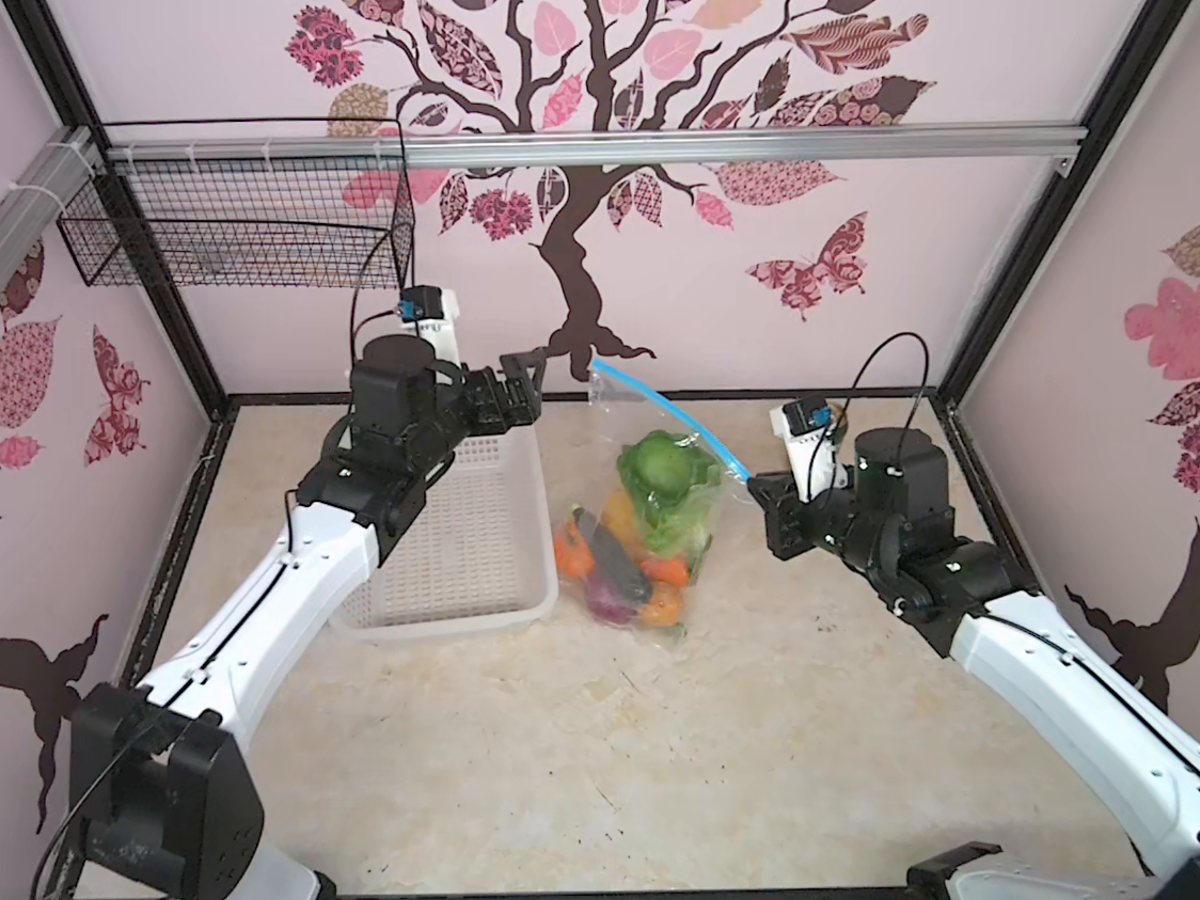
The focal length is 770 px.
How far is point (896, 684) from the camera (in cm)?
92.7
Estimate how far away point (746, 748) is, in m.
0.887
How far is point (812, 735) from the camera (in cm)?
89.6
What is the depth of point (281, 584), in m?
0.512
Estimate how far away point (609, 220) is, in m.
1.052
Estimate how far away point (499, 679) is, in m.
0.943
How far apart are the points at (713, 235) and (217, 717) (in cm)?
88.6
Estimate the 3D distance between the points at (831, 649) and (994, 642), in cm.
45.8
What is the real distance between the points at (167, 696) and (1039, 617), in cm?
56.3
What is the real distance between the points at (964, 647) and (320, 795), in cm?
68.3
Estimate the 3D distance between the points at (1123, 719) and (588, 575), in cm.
57.9
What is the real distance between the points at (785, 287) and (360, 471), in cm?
78.8
